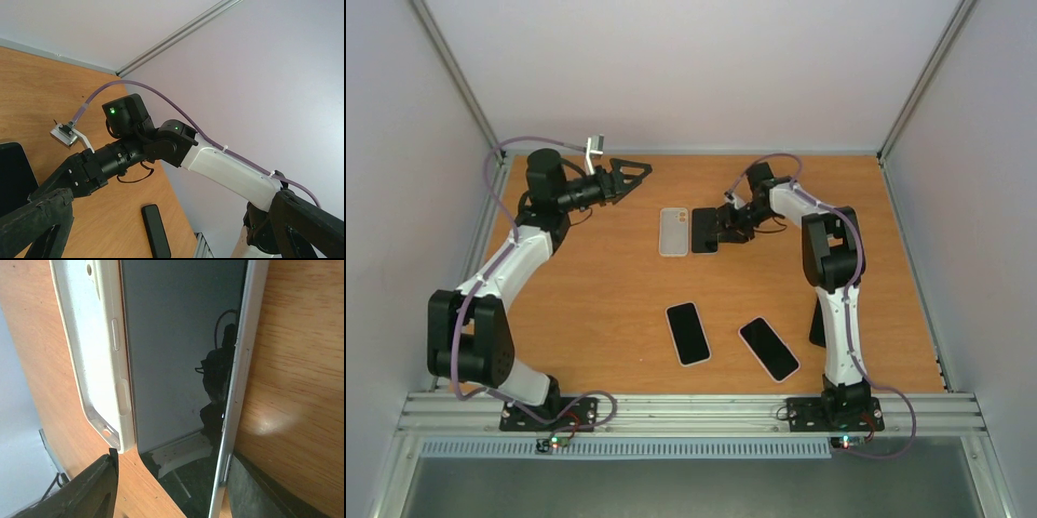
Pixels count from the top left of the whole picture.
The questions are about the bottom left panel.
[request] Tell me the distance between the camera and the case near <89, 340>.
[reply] 16.2 cm
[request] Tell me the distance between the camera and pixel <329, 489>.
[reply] 6.9 cm
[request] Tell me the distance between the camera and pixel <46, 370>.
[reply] 33.7 cm
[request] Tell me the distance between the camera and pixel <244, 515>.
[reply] 8.1 cm
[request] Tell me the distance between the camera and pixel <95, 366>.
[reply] 16.8 cm
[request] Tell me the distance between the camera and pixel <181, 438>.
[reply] 11.2 cm
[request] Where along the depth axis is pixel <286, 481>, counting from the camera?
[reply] 8.0 cm
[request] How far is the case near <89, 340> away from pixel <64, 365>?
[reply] 10.6 cm
